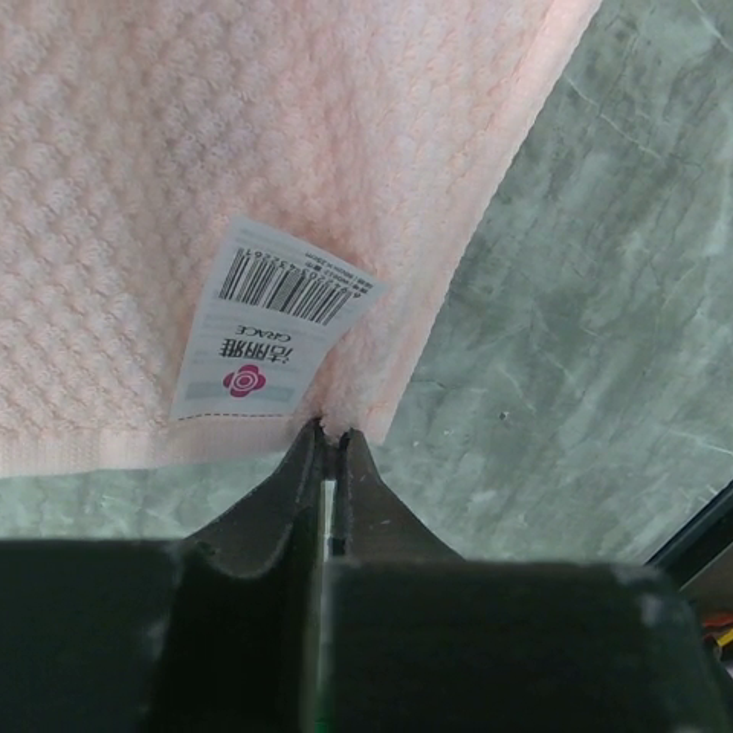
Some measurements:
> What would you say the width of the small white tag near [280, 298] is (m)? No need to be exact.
0.03
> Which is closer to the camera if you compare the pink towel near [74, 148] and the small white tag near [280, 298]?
pink towel
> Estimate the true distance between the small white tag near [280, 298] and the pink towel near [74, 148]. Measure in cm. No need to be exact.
4
